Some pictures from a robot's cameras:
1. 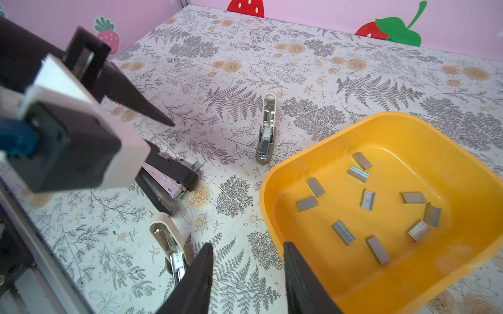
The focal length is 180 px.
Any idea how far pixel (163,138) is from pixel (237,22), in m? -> 0.436 m
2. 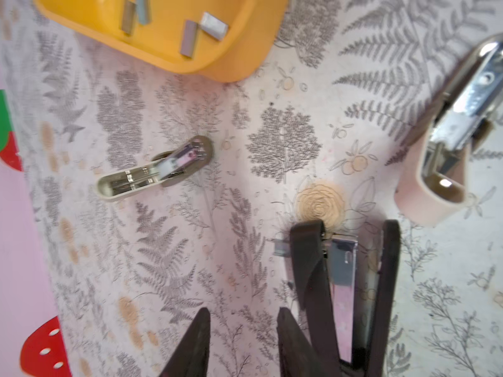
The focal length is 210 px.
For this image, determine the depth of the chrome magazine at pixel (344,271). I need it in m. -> 0.153 m
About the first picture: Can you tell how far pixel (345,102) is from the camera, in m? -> 0.350 m
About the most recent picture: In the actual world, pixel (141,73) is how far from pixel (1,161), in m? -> 0.387 m
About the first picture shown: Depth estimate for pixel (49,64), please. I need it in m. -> 0.111 m
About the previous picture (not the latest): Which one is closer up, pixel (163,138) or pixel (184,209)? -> pixel (184,209)
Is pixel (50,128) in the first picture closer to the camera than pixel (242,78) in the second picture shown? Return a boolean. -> true
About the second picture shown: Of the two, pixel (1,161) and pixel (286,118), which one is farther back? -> pixel (1,161)
